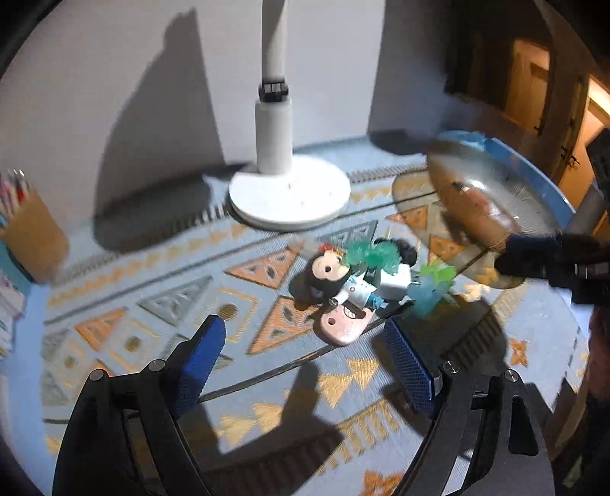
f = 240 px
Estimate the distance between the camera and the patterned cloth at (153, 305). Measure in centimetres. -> The patterned cloth at (153, 305) sits about 19 cm away.
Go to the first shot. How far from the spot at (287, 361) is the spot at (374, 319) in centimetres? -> Roughly 8 cm in a straight line.
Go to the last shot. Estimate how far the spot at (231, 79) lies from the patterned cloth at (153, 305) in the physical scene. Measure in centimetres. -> The distance is about 30 cm.
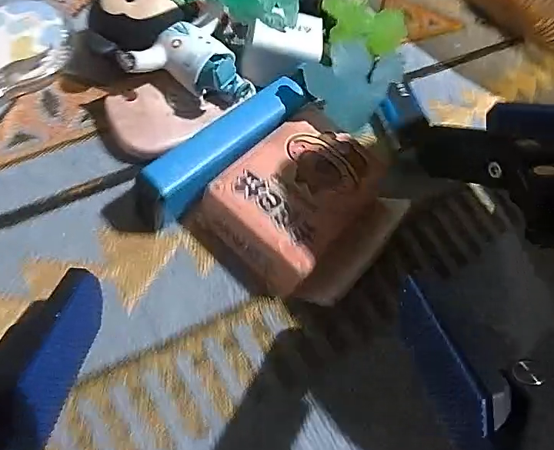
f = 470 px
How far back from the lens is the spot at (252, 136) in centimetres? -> Around 15 cm.
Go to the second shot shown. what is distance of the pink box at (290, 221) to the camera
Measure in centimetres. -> 14 cm, roughly.
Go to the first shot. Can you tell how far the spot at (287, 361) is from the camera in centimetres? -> It's about 17 cm away.
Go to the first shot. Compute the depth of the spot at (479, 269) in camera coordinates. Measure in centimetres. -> Maybe 23 cm.
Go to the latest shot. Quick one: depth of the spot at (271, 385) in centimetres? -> Estimated at 14 cm.
